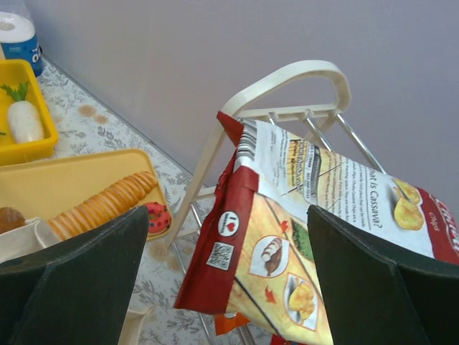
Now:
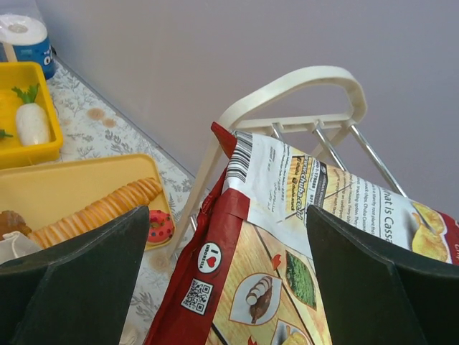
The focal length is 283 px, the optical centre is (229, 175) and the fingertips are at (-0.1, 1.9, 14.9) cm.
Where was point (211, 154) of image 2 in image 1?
[213, 143]
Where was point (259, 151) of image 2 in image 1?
[262, 135]
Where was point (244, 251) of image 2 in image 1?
[257, 217]
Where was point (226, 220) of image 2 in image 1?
[240, 192]
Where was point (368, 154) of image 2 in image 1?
[353, 140]
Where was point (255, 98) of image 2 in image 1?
[253, 90]
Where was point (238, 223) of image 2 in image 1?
[251, 195]
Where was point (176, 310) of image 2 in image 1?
[202, 268]
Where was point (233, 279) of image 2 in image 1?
[250, 240]
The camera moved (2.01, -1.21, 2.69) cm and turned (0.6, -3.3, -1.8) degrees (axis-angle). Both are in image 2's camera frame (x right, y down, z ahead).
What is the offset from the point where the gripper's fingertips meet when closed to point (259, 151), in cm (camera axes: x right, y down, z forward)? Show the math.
Same point in image 1: (262, 135)
Lens distortion: small
Corrected for the turn = (262, 135) rotated by (-0.6, 3.3, 1.8) degrees = (280, 139)
Parallax in x = 280 - 259 = 21 px
Pixels from centre = 280 - 229 = 51 px
Depth = (focal length * move right - pixels from centre * move ahead) / parallax = (283 * 2.01 - 51 * 2.69) / 21 = (568.83 - 137.19) / 21 = 431.64 / 21 = 20.6 cm
Right of the camera = (x - centre x) * depth / focal length = (259 - 229) * 20.6 / 283 = 2.2 cm
Down from the camera = (y - centre y) * depth / focal length = (151 - 175) * 20.6 / 283 = -1.7 cm
Offset = (right, down, depth) - fingertips = (2.2, -1.7, 20.6) - (-0.1, 1.9, 14.9) = (2.3, -3.6, 5.7) cm
If I closed now, would that point be between the fingertips? no
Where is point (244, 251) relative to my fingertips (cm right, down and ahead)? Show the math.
Same point in image 1: (257, 217)
Lens distortion: small
Corrected for the turn = (257, 217) rotated by (-0.6, 3.3, 1.8) degrees = (272, 221)
Parallax in y = 221 - 251 = -30 px
Pixels from centre = 221 - 175 = 46 px
Depth = (focal length * move down - pixels from centre * move ahead) / parallax = (283 * (-1.21) - 46 * 2.69) / (-30) = (-342.43 - 123.74) / (-30) = -466.17 / (-30) = 15.5 cm
Right of the camera = (x - centre x) * depth / focal length = (244 - 229) * 15.5 / 283 = 0.8 cm
Down from the camera = (y - centre y) * depth / focal length = (251 - 175) * 15.5 / 283 = 4.2 cm
Offset = (right, down, depth) - fingertips = (0.8, 4.2, 15.5) - (-0.1, 1.9, 14.9) = (0.9, 2.3, 0.6) cm
If I closed now, would that point be between the fingertips? no
